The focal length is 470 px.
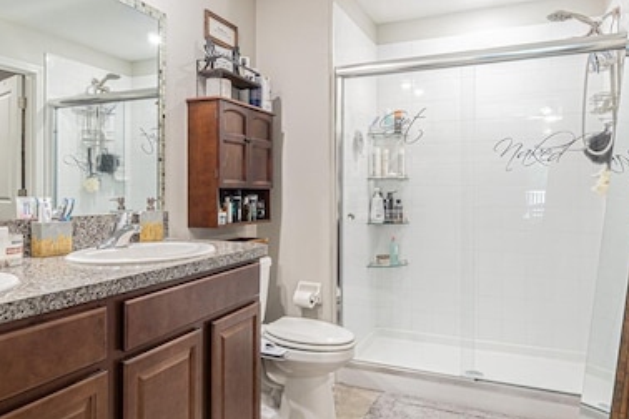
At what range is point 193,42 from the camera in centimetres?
239

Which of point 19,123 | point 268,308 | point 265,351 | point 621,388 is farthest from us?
point 268,308

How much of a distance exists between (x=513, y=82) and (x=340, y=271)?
1687 mm

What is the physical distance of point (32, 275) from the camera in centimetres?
125

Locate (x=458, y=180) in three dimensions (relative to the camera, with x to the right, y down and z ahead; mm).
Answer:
(978, -201, 3190)

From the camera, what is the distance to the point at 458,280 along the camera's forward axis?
10.6 ft

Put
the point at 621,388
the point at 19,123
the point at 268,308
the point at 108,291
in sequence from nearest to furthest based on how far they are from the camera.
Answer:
1. the point at 621,388
2. the point at 108,291
3. the point at 19,123
4. the point at 268,308

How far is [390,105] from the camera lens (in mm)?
3347

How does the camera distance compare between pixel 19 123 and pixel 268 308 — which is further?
pixel 268 308

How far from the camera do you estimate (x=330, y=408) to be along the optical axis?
7.61ft

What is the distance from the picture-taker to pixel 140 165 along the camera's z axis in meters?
2.09

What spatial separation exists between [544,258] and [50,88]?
2.96 metres

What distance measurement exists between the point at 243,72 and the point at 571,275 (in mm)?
2411

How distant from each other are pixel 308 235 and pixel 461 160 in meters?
1.18

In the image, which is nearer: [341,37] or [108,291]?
[108,291]

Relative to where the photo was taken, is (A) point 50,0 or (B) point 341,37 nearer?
(A) point 50,0

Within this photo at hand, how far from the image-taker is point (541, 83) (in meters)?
2.98

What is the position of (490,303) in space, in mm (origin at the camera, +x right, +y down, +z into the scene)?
(1179, 630, 3182)

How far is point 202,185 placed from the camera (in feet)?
7.67

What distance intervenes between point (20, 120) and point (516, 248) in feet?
9.47

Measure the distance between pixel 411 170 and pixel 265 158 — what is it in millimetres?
1115

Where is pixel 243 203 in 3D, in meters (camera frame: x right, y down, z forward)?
(-0.41, -0.04, 2.64)

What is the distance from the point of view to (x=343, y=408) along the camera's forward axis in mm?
2546
